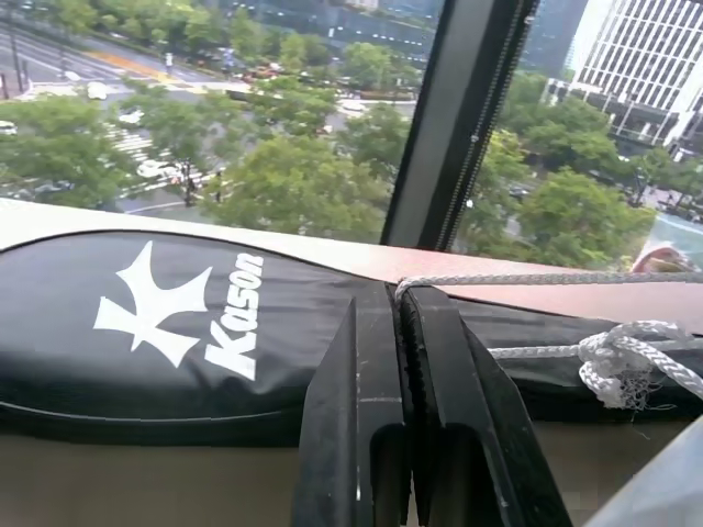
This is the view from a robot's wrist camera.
<question>Check whether the spot at <267, 340> lies at a greater depth than the spot at <448, 303>. True or false?</question>
<answer>True</answer>
<question>I'm checking: the spot at <501, 395> further than 0.04 m from the camera? True or false?</question>
<answer>True</answer>
<question>Compute the depth of the spot at <510, 382> in camera coordinates. I need it in metres. Roughly is fine.</question>
<answer>Roughly 0.07 m</answer>
<question>i need the depth for the spot at <444, 58>
I need it in metres. Roughly is fine.</question>
<answer>Roughly 0.89 m</answer>
<question>Work out how far the spot at <331, 305> is from the spot at <510, 382>. I need it in metres. Roughly is fine.</question>
<answer>Roughly 0.22 m</answer>
<question>how far away is the spot at <299, 304> from the camera in this shot
I need it in metres. Roughly is fine.</question>
<answer>Roughly 0.27 m</answer>
<question>Estimate the distance between the camera and the spot at <331, 305>. I need it in metres. Roughly is fine.</question>
<answer>Roughly 0.28 m</answer>
